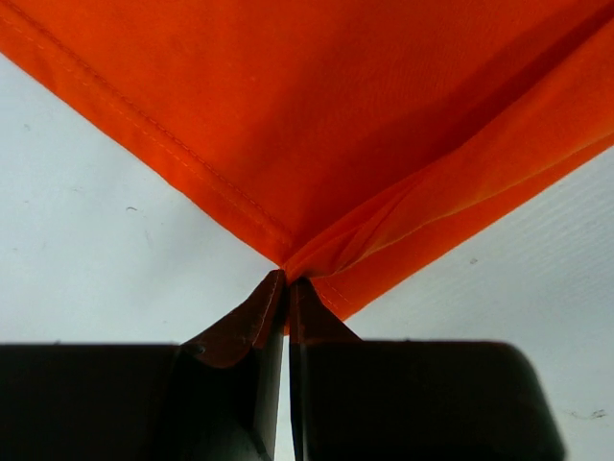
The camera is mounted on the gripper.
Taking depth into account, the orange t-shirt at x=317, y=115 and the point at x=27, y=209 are 15.8 centimeters apart.
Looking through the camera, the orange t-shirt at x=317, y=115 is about 14.2 centimeters away.
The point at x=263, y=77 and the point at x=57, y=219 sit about 13.3 centimeters from each other.
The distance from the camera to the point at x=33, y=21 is 14.0 centimeters.
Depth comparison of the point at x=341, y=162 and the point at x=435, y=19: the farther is the point at x=341, y=162.
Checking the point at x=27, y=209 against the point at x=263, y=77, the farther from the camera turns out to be the point at x=27, y=209.
